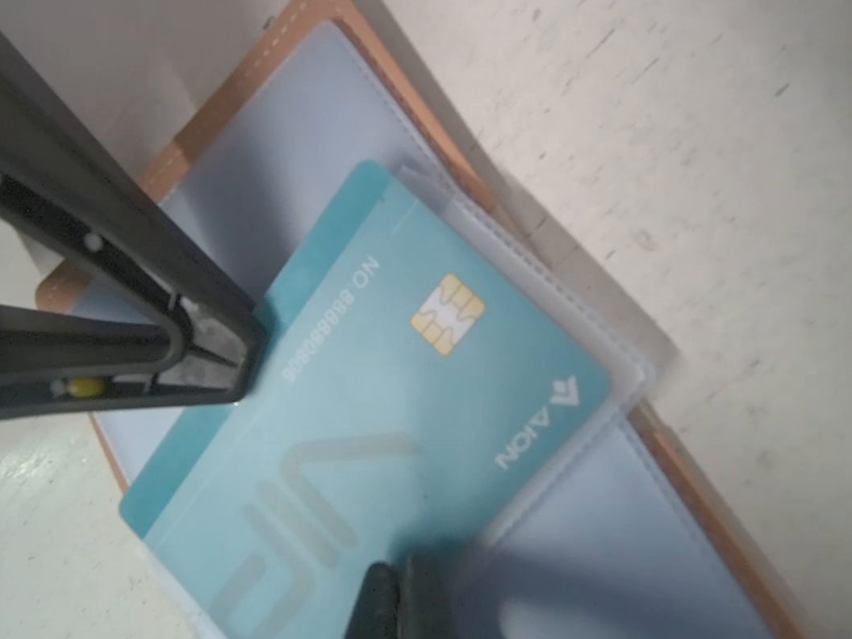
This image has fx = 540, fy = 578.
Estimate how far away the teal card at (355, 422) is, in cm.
9.7
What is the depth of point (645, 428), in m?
0.083
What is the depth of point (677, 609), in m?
0.079
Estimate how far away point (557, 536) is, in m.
0.084
